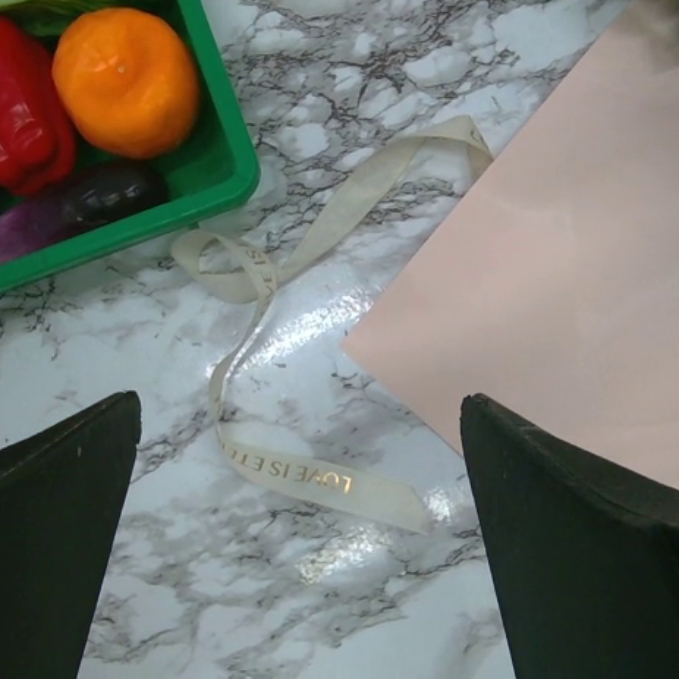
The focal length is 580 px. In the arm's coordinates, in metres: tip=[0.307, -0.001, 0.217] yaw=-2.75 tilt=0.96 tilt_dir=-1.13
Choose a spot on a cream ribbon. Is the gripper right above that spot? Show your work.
Cream ribbon: pixel (345, 489)
Spot straight below the gripper: (337, 392)
Error right in the picture ≈ 0.004 m
Error up in the picture ≈ -0.058 m
Picture right, in the arm's axes = (cos(yaw), sin(yaw)) = (cos(-2.75), sin(-2.75)) = (-0.924, -0.382)
Picture up, in the arm's axes = (-sin(yaw), cos(yaw)) = (0.382, -0.924)
Move = error right · picture right + error up · picture up = 0.004 · (-0.924, -0.382) + (-0.058) · (0.382, -0.924) = (-0.026, 0.052) m
New position = tip + move = (0.307, -0.001) + (-0.026, 0.052) = (0.281, 0.051) m
Length of the move = √((-0.026)² + 0.052²) = 0.058 m
Lined up (within 0.02 m)? 0.058 ≥ 0.02, so no
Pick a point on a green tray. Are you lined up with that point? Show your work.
Green tray: pixel (211, 173)
Spot straight below the gripper: (337, 392)
Error right in the picture ≈ -0.076 m
Error up in the picture ≈ 0.134 m
Picture right, in the arm's axes = (cos(yaw), sin(yaw)) = (cos(-2.75), sin(-2.75)) = (-0.924, -0.382)
Picture up, in the arm's axes = (-sin(yaw), cos(yaw)) = (0.382, -0.924)
Move = error right · picture right + error up · picture up = -0.076 · (-0.924, -0.382) + 0.134 · (0.382, -0.924) = (0.121, -0.095) m
New position = tip + move = (0.307, -0.001) + (0.121, -0.095) = (0.428, -0.096) m
Length of the move = √(0.121² + (-0.095)²) = 0.154 m
Lined up (within 0.02 m)? 0.154 ≥ 0.02, so no
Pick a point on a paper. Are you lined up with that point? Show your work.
Paper: pixel (600, 289)
Spot straight below the gripper: (337, 392)
Error right in the picture ≈ 0.157 m
Error up in the picture ≈ 0.060 m
Picture right, in the arm's axes = (cos(yaw), sin(yaw)) = (cos(-2.75), sin(-2.75)) = (-0.924, -0.382)
Picture up, in the arm's axes = (-sin(yaw), cos(yaw)) = (0.382, -0.924)
Move = error right · picture right + error up · picture up = 0.157 · (-0.924, -0.382) + 0.060 · (0.382, -0.924) = (-0.122, -0.115) m
New position = tip + move = (0.307, -0.001) + (-0.122, -0.115) = (0.185, -0.116) m
Length of the move = √((-0.122)² + (-0.115)²) = 0.168 m
Lined up (within 0.02 m)? 0.168 ≥ 0.02, so no
